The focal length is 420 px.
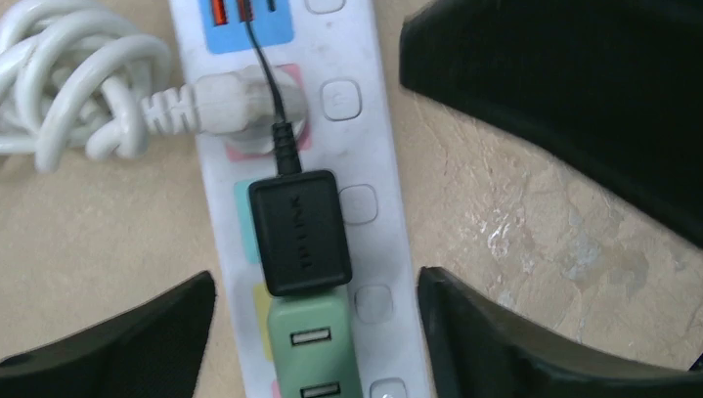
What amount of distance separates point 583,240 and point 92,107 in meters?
0.220

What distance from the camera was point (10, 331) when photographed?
193mm

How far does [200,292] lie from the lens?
0.124 metres

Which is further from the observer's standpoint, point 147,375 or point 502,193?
point 502,193

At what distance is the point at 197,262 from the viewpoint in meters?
0.197

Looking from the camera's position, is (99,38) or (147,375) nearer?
(147,375)

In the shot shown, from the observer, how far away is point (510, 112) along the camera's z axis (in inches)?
2.62

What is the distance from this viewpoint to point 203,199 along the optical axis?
0.639 feet

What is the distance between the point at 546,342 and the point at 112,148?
13.7 cm

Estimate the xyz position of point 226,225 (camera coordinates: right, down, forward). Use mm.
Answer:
(-50, 11, 166)

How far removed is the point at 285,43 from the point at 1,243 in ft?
0.528

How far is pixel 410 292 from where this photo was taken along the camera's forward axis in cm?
17.6

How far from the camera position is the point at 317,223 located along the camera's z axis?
121 mm

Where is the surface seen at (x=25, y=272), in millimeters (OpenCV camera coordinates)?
(-152, 34, 191)

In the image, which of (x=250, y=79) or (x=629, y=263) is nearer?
(x=250, y=79)

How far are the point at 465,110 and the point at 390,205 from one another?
0.333 ft

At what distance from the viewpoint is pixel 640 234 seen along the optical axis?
212 millimetres
